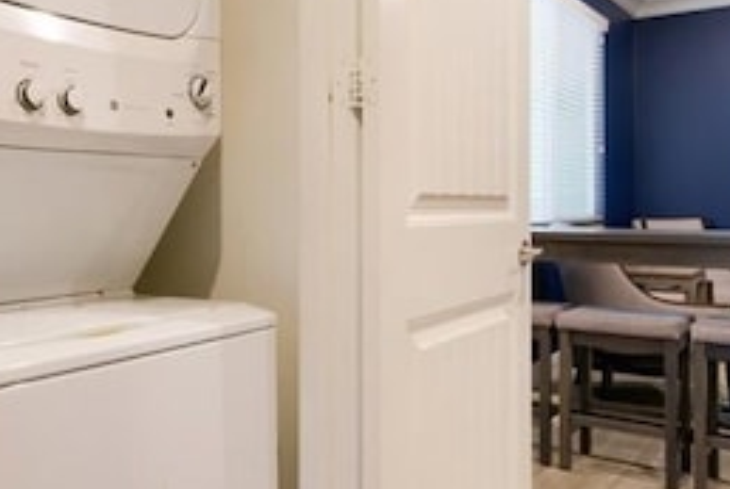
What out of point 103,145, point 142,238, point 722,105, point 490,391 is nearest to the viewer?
point 103,145

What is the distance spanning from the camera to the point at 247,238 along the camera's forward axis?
4.56 feet

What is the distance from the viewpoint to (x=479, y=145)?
1.53 m

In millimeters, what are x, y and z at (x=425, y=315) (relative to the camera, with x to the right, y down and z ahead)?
(109, 126, 1348)

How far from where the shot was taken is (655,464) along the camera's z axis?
2840 mm

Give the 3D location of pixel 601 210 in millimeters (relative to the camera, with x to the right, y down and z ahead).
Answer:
(1578, -245, 4931)

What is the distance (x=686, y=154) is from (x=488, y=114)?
4.16 metres

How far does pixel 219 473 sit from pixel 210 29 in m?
0.77

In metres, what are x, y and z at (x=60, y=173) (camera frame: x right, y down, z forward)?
(-0.48, -0.11, 1.11)

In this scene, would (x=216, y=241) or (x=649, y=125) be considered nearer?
(x=216, y=241)

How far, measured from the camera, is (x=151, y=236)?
1370 mm

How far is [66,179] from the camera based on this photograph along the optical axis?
3.69 feet

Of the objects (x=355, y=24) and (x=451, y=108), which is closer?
(x=355, y=24)

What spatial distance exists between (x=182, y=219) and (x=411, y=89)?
0.55m

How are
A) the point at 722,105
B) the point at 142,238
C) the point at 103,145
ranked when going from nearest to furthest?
the point at 103,145 → the point at 142,238 → the point at 722,105

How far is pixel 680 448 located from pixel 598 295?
66cm

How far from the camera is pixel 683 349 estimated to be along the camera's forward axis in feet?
8.54

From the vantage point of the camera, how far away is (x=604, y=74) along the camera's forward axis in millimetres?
4968

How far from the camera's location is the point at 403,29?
1230 millimetres

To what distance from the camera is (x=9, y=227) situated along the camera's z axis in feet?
3.63

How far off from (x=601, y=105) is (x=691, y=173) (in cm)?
88

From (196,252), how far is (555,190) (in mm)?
3229

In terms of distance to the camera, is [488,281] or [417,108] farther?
[488,281]
